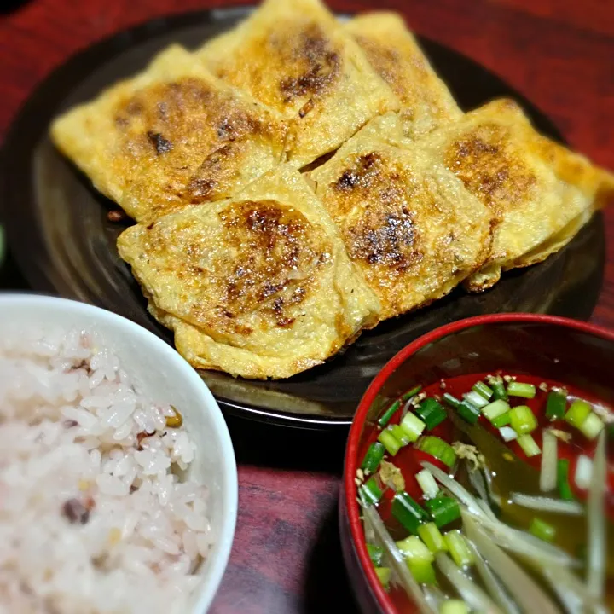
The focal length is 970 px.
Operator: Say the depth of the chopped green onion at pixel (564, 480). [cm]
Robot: Approximately 27.5 centimeters.
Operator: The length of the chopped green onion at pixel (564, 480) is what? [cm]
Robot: Approximately 1.2 centimeters.
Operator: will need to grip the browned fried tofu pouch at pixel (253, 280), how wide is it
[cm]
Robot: Approximately 7.2 centimeters.
